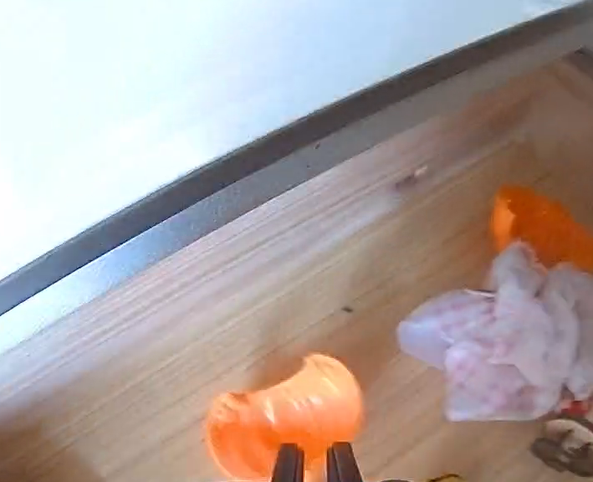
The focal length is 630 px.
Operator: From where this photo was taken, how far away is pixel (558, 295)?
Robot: 27 cm
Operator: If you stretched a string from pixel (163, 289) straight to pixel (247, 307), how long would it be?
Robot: 4 cm
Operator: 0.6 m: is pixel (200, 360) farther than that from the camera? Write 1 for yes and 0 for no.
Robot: 0
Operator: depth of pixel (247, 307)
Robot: 29 cm
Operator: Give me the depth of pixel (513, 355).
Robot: 26 cm
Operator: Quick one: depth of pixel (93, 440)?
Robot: 25 cm
